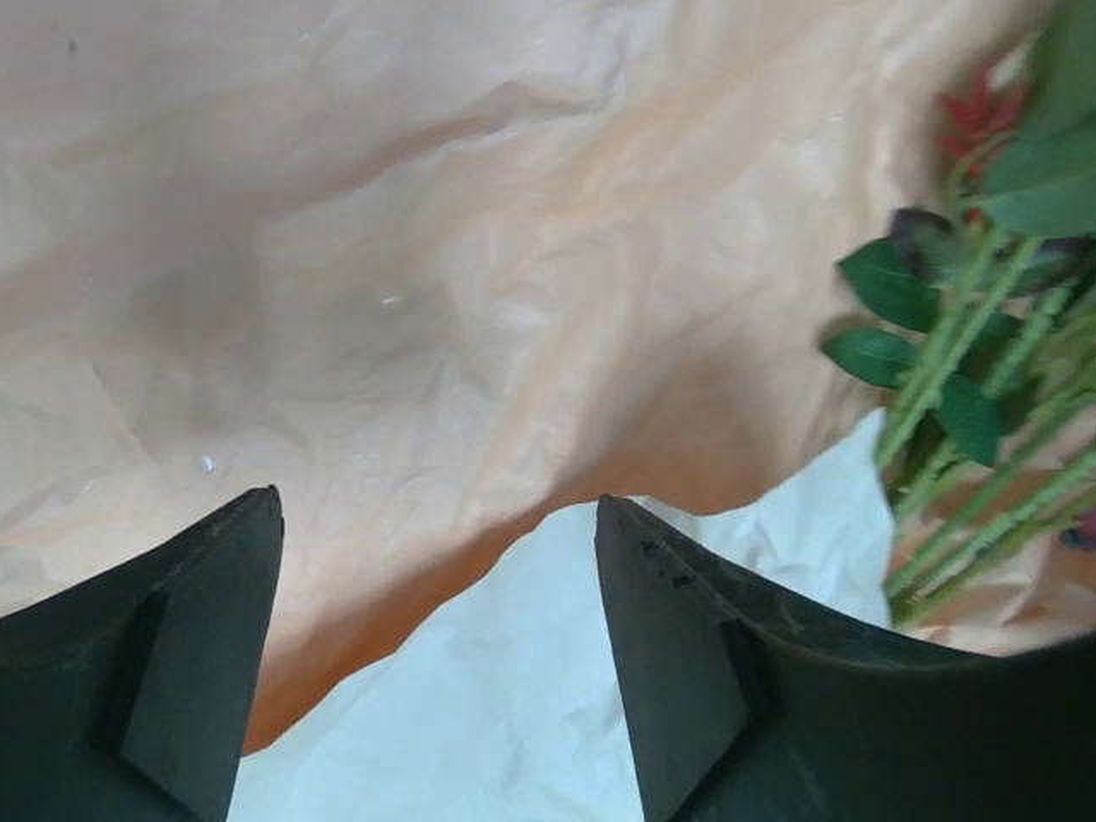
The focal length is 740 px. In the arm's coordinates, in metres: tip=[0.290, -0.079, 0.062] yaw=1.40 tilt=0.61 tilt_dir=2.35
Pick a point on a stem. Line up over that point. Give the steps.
Stem: pixel (949, 341)
Spot straight below the gripper: (366, 419)
Offset right in the image ≈ 0.184 m
Offset up in the image ≈ 0.007 m
Image right, in the arm's axes = (cos(yaw), sin(yaw)) = (cos(1.40), sin(1.40)) = (0.170, 0.985)
Image up, in the arm's axes = (-sin(yaw), cos(yaw)) = (-0.985, 0.170)
Move = offset right × image right + offset up × image up = 0.184 × (0.170, 0.985) + 0.007 × (-0.985, 0.170) = (0.024, 0.182) m
Target = tip + move = (0.290, -0.079) + (0.024, 0.182) = (0.314, 0.103) m
Distance to move = √(0.024² + 0.182²) = 0.184 m
Lined up to begin with (within 0.02 m)? 0.184 ≥ 0.02, so no
